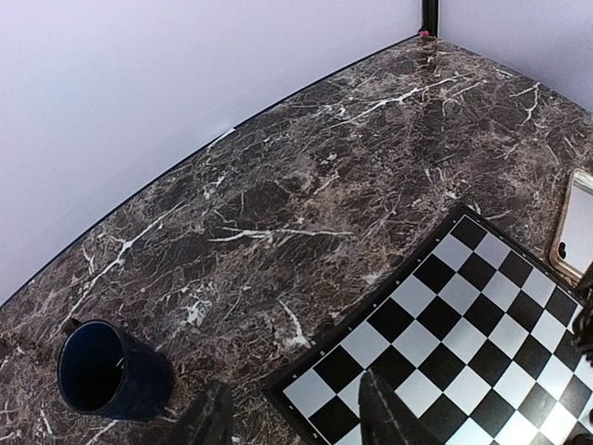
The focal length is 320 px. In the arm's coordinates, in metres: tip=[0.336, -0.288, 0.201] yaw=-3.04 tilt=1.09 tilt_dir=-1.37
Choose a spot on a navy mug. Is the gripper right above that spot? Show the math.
Navy mug: pixel (102, 375)
Where the gripper would land: (333, 416)
Gap right in the image ≈ -0.239 m
Gap up in the image ≈ 0.025 m
Image right, in the arm's axes = (cos(yaw), sin(yaw)) = (cos(-3.04), sin(-3.04)) = (-0.995, -0.101)
Image up, in the arm's axes = (-sin(yaw), cos(yaw)) = (0.101, -0.995)
Move = gap right · image right + gap up · image up = -0.239 · (-0.995, -0.101) + 0.025 · (0.101, -0.995) = (0.240, -0.001) m
Target = tip + move = (0.336, -0.288) + (0.240, -0.001) = (0.576, -0.289) m
Length of the move = √(0.240² + (-0.001)²) = 0.240 m
Lined up (within 0.02 m)? 0.240 ≥ 0.02, so no
